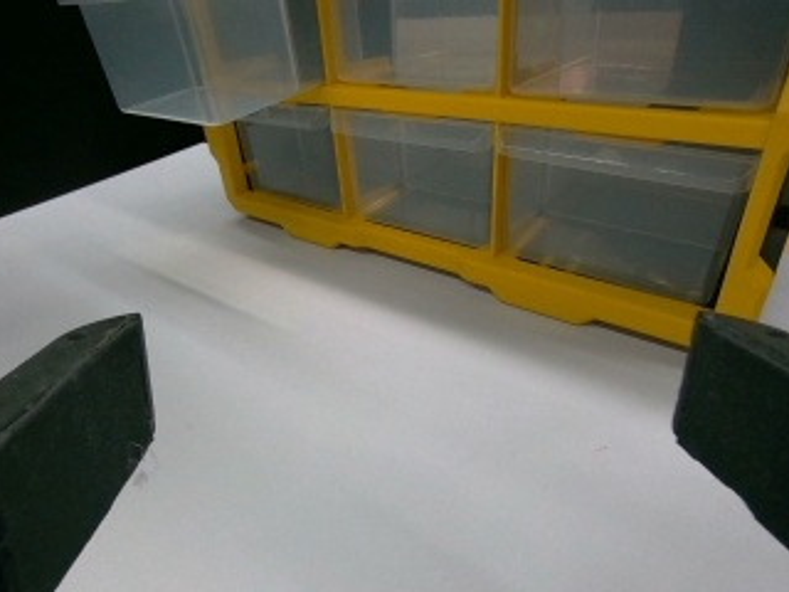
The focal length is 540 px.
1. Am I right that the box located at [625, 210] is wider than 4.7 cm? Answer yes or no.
yes
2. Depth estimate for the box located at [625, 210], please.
27.1 cm
